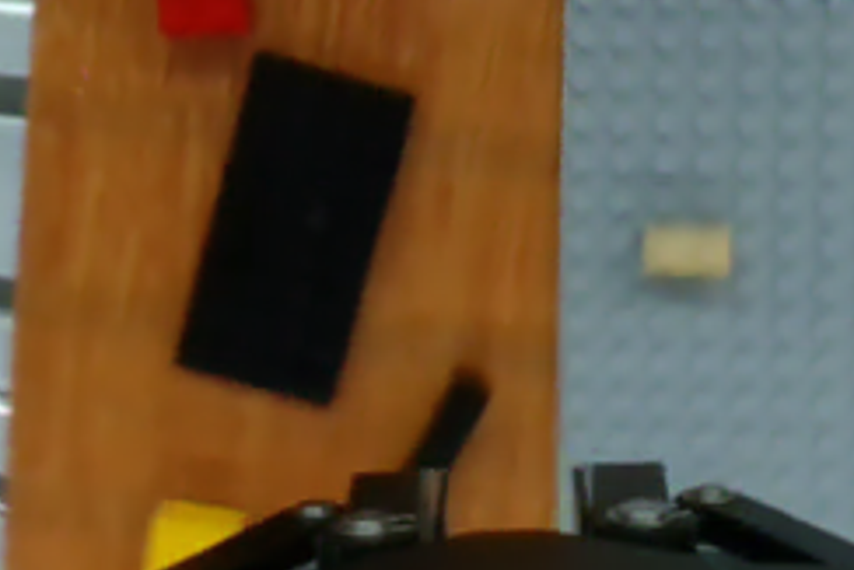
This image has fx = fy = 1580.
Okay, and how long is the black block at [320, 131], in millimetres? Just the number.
63
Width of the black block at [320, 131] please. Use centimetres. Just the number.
3.2
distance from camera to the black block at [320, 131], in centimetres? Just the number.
30.1
